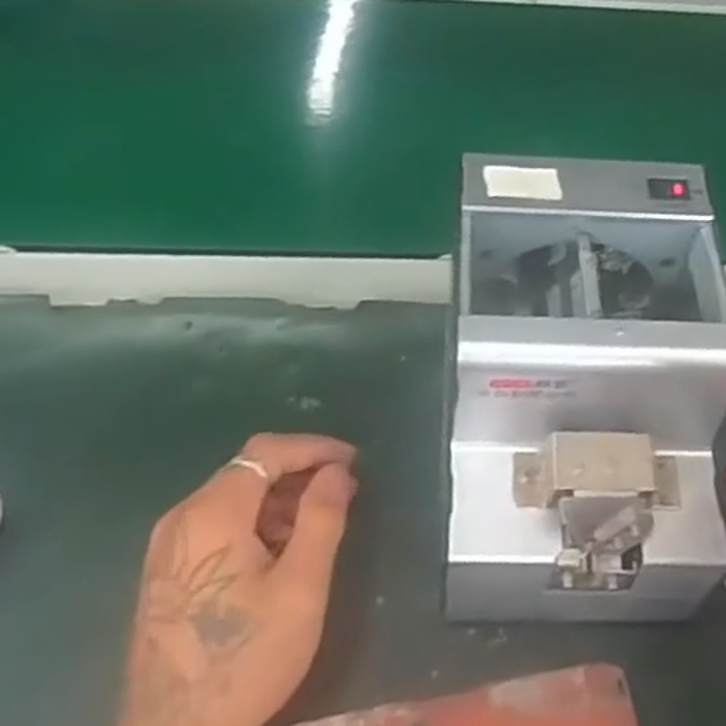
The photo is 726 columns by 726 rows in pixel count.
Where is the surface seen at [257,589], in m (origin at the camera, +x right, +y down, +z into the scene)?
(-0.040, 0.090, 0.395)

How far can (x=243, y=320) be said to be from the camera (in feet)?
1.79

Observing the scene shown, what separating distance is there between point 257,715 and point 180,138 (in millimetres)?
814

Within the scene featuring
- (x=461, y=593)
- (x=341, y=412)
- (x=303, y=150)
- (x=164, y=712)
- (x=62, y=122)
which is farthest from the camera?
(x=303, y=150)

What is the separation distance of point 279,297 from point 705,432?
0.868 ft

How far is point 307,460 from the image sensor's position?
446mm

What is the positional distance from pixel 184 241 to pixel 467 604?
0.79 metres

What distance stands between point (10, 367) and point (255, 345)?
0.430 feet

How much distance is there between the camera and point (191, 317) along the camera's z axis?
1.804 ft

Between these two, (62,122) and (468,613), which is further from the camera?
(62,122)

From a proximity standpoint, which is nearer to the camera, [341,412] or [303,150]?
[341,412]

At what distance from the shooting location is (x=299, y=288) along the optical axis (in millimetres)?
553

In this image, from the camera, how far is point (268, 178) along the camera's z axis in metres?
1.16

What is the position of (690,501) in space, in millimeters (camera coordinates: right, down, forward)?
(152, 64, 405)

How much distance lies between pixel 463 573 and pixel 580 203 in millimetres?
180

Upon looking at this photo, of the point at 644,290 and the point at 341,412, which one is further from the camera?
the point at 341,412

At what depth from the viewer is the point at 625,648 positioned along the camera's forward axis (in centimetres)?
42.3

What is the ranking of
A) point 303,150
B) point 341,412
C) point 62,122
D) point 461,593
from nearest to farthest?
point 461,593 < point 341,412 < point 62,122 < point 303,150

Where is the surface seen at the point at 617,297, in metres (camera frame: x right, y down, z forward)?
(0.135, -0.034, 0.455)

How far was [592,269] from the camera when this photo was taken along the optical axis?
39.7 centimetres

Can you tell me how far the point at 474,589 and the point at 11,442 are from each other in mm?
258

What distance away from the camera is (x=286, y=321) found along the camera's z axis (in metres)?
0.54

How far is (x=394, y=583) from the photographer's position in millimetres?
468
